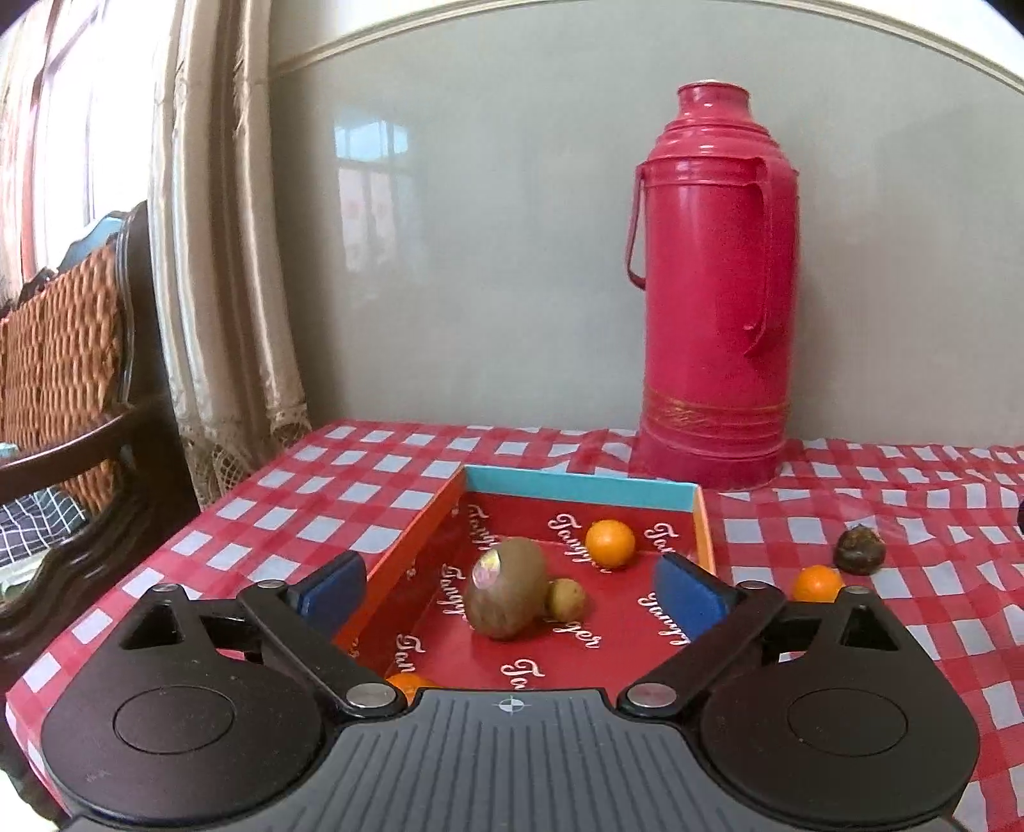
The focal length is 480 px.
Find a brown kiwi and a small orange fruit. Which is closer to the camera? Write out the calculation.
Brown kiwi: at (506, 587), depth ≈ 24.7 cm
Small orange fruit: at (609, 541), depth ≈ 30.1 cm
Comparison: 24.7 < 30.1
Closer to the camera: brown kiwi
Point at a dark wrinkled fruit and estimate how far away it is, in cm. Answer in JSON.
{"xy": [858, 547], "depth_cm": 26.6}
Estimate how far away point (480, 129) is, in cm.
47.0
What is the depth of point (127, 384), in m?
0.56
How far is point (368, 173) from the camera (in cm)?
52.3
